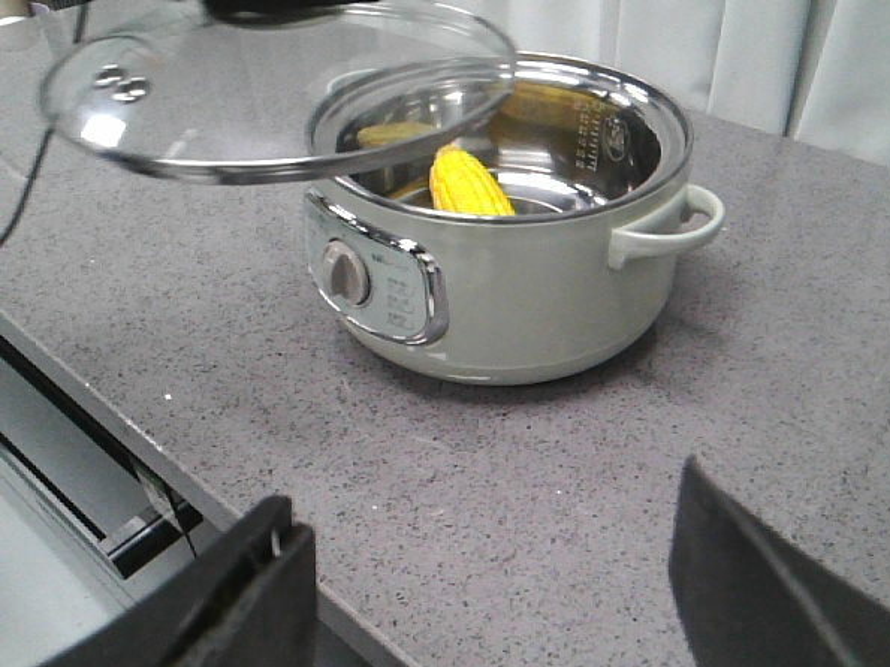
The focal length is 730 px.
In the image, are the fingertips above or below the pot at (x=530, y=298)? below
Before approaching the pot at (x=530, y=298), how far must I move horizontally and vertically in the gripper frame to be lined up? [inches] right by 1.0 inches, down by 1.9 inches
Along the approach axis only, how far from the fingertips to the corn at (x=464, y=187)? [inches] 15.4 inches
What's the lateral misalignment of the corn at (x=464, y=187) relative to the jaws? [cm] left by 1.2 centimetres
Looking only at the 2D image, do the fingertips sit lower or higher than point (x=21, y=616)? higher
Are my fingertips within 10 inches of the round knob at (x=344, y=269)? no
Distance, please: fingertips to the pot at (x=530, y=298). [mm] 293 millimetres
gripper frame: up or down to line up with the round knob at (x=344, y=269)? down
